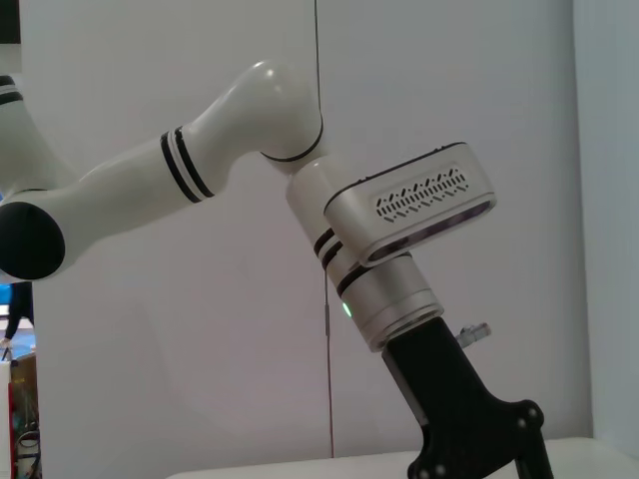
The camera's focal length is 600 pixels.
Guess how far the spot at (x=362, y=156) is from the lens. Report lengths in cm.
82.3 cm.
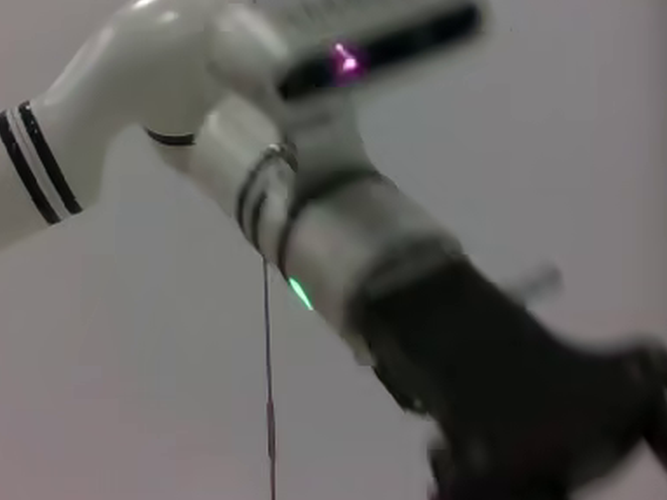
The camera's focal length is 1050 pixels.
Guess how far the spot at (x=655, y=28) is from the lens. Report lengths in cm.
88.4 cm.
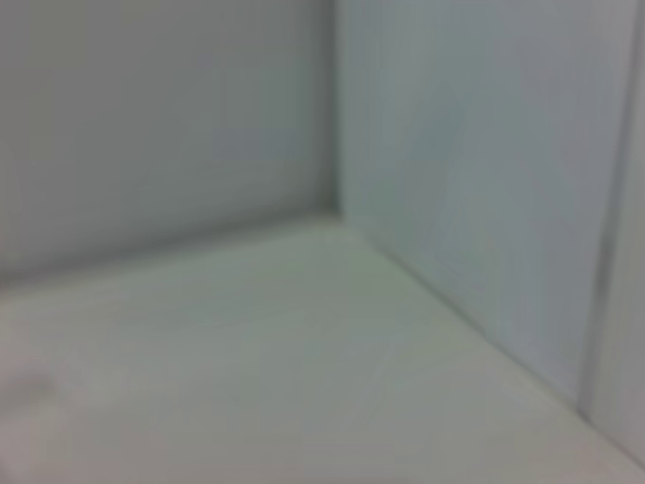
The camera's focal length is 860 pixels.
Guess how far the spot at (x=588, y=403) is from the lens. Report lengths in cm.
64.3 cm.
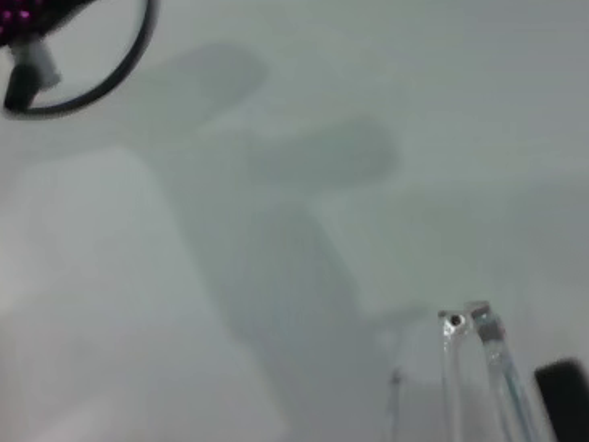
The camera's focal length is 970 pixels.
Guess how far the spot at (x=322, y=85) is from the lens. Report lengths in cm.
58.8 cm.
